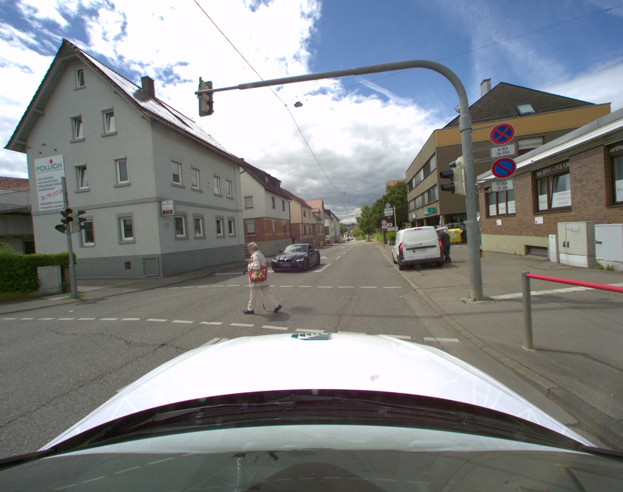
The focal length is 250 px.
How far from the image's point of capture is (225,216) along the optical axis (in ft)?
63.5

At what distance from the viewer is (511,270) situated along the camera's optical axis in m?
8.14

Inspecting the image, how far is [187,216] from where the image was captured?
597 inches

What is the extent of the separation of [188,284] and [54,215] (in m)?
11.1

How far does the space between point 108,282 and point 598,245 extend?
19448 millimetres

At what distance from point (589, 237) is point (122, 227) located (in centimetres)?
1996

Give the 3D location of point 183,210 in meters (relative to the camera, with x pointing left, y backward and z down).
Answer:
(7.75, -14.84, -2.14)

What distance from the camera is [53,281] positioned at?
30.6ft

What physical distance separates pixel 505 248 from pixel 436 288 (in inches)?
366

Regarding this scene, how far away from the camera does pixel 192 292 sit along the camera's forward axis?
833 cm

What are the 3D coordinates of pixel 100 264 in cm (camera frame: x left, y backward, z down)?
(1190, -1387, 103)

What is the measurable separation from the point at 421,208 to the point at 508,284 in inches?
1086

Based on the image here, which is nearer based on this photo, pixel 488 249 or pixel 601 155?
pixel 601 155

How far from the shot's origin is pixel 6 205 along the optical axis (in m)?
15.3

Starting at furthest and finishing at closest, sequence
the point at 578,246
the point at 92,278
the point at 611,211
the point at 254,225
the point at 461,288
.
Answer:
the point at 254,225, the point at 92,278, the point at 578,246, the point at 611,211, the point at 461,288

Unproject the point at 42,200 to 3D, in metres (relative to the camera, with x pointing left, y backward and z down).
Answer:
(16.23, -14.65, -2.71)

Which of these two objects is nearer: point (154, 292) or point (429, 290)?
point (429, 290)

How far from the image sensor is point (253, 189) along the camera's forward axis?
89.9ft

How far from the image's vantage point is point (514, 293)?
216 inches

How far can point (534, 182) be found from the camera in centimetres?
1060

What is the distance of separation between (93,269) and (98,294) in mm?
6527

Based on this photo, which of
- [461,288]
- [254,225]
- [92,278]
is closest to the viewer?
[461,288]

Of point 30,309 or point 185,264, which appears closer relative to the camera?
point 30,309
